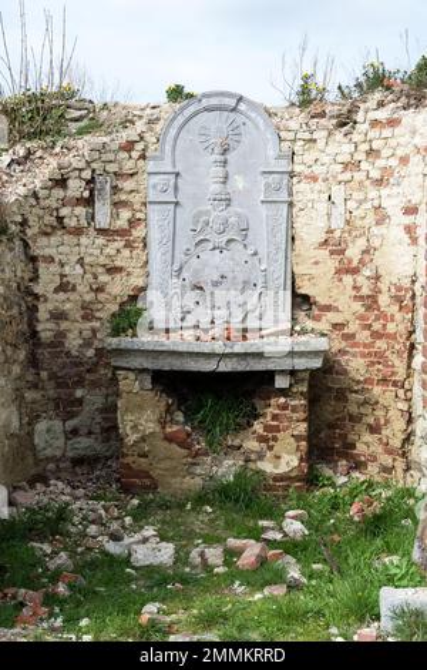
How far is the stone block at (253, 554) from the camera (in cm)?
547.7
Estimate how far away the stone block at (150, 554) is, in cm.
573.8
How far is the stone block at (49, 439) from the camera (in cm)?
733.2
